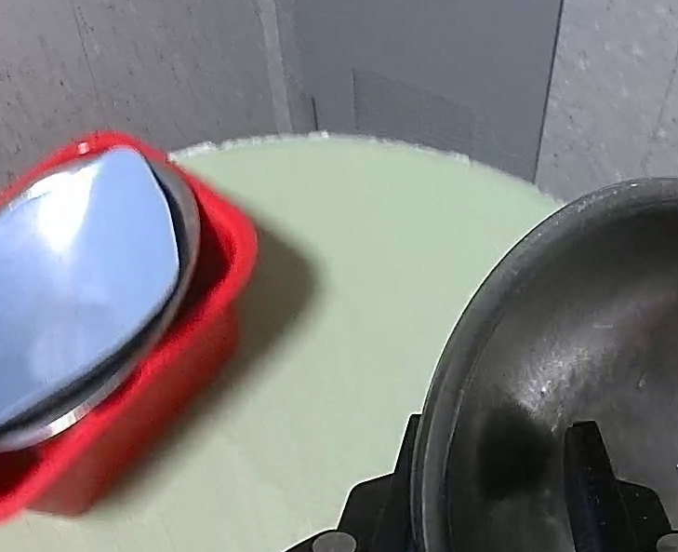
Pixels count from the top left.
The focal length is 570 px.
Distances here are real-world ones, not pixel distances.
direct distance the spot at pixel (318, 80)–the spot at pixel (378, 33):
0.34 m
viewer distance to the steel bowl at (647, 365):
0.13 m
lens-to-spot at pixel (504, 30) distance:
1.13 m
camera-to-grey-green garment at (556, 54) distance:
Not found
